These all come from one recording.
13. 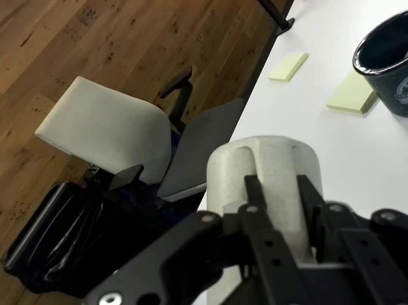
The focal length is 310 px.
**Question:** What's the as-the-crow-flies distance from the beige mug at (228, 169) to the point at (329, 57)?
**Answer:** 54 centimeters

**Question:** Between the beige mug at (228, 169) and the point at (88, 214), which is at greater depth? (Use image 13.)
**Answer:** The point at (88, 214)

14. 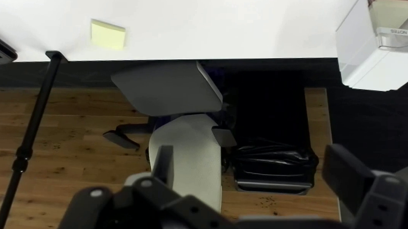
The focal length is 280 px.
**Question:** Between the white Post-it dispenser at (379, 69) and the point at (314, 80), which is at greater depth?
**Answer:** The point at (314, 80)

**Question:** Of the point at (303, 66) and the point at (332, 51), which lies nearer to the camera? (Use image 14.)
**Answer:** The point at (332, 51)

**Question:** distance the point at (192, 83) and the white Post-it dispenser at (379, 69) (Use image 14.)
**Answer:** 98 centimeters

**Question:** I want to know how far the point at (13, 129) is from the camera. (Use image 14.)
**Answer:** 263 centimeters

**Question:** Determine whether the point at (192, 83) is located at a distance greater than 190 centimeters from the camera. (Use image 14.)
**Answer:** No

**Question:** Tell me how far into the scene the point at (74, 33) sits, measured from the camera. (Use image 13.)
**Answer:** 211 centimeters

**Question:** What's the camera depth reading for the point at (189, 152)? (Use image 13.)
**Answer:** 151 centimeters

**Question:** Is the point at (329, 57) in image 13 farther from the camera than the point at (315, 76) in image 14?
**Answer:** No

